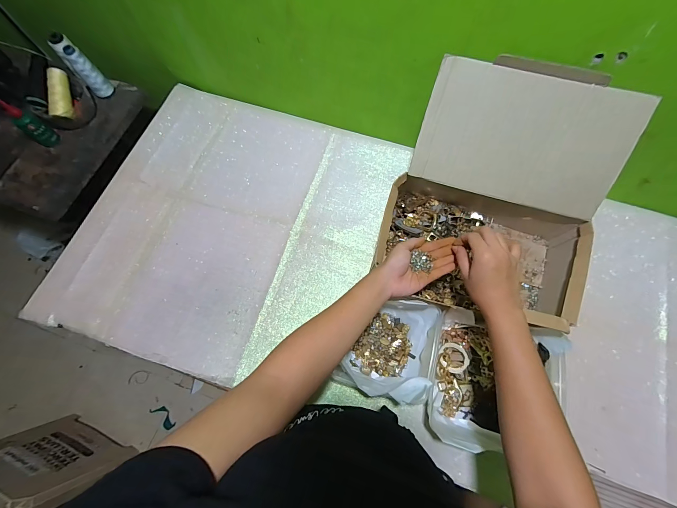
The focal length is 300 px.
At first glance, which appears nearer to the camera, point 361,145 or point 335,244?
point 335,244

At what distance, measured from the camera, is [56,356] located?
1.339 meters

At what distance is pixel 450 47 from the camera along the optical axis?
0.464 metres

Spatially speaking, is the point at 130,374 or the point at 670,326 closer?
the point at 670,326

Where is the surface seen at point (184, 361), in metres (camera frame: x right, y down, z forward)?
(-0.281, 0.196, 0.542)

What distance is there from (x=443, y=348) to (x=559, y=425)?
0.211 metres

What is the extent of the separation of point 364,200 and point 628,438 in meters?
0.618

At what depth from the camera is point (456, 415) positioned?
509 millimetres

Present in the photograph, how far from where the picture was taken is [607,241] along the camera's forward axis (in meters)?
0.608

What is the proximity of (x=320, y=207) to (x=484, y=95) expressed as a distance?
35.6cm

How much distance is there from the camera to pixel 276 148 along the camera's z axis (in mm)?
702

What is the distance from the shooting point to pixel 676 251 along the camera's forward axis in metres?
0.585

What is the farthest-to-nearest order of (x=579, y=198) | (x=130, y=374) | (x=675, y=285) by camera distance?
(x=130, y=374)
(x=675, y=285)
(x=579, y=198)

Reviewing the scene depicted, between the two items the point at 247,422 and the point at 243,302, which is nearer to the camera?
the point at 247,422

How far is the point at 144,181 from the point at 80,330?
1.075 ft

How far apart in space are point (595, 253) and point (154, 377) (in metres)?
1.580

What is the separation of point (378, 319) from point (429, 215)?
0.229 metres

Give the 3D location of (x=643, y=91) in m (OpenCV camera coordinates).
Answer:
(0.444, -0.237, 0.432)

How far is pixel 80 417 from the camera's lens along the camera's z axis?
1221 mm

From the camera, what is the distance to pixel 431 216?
587 mm

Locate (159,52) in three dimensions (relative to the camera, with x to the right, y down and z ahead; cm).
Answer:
(-43.1, -48.3, 71.4)

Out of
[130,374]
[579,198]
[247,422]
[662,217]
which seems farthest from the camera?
[130,374]

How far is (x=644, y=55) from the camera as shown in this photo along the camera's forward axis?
1.310ft
